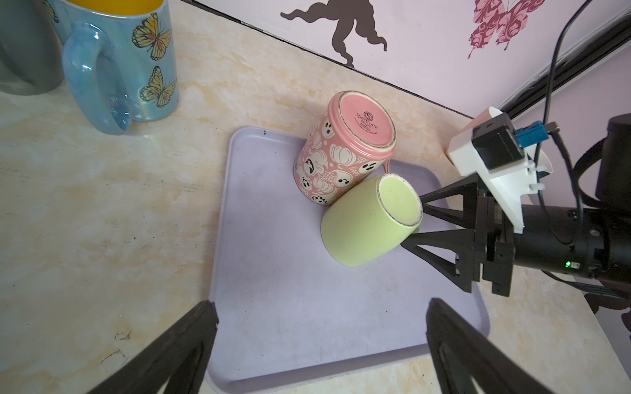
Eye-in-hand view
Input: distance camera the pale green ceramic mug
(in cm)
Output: About 22 cm
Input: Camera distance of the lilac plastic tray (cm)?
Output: About 22 cm
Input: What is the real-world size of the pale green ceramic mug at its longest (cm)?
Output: About 12 cm
